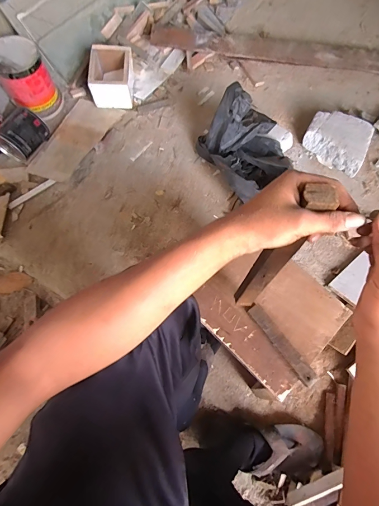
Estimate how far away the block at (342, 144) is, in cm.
103.9
